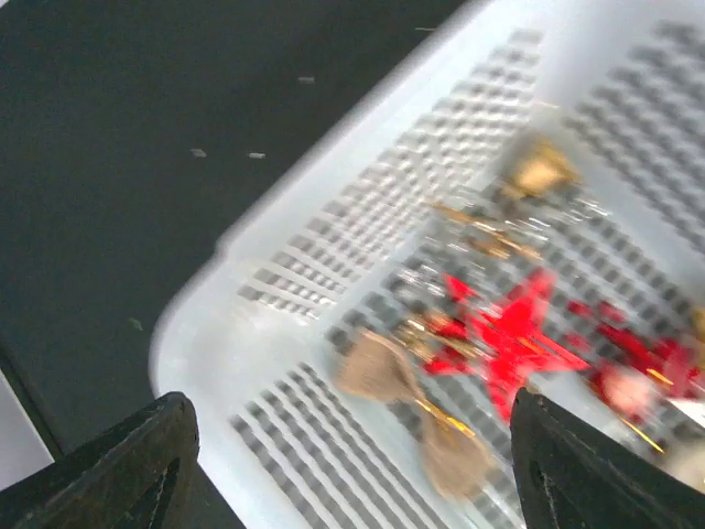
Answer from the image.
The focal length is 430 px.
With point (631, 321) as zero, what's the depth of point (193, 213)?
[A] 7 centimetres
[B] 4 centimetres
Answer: B
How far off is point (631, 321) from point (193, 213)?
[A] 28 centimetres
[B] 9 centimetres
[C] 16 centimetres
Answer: A
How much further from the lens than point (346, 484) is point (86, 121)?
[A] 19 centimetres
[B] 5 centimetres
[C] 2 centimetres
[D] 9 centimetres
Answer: D
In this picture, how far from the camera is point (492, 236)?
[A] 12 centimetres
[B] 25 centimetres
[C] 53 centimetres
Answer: B
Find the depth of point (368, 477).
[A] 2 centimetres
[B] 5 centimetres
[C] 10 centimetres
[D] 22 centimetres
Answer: D
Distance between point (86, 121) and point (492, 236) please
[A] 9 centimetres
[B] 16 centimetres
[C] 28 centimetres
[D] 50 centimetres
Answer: C
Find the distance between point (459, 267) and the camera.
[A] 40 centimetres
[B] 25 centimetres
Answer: B
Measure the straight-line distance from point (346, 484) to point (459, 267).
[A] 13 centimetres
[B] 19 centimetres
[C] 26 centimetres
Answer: A
